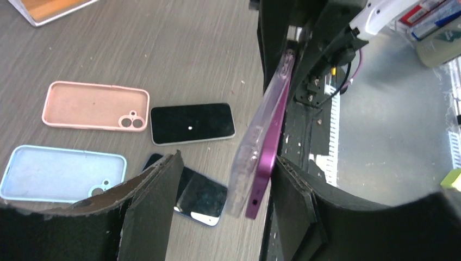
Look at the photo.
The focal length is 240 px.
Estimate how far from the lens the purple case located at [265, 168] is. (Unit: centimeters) About 12.6 cm.
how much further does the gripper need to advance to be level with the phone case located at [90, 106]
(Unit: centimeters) That'd be 19.6 cm.
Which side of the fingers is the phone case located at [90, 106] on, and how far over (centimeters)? 22.5 cm to the left, roughly.
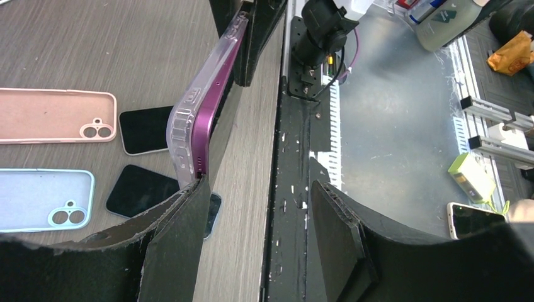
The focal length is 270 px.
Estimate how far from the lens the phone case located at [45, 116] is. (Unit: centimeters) About 36.6 cm.
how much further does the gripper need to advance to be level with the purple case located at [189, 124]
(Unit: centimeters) That'd be 0.7 cm.
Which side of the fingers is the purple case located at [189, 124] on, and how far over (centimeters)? 3.2 cm to the left, roughly.
